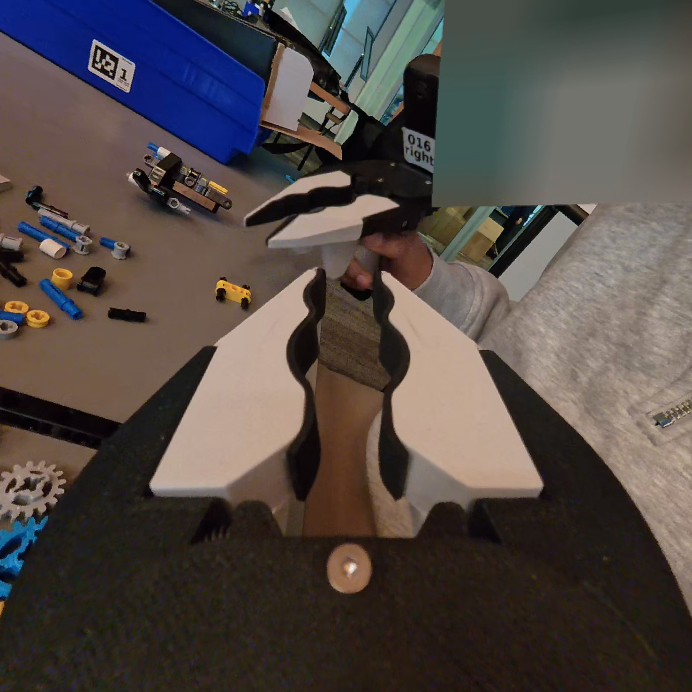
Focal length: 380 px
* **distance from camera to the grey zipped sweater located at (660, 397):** 187 millimeters
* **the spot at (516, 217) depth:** 3875 millimeters
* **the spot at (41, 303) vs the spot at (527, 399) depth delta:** 90 millimeters
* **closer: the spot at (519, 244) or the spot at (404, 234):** the spot at (404, 234)
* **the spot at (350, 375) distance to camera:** 279 millimeters
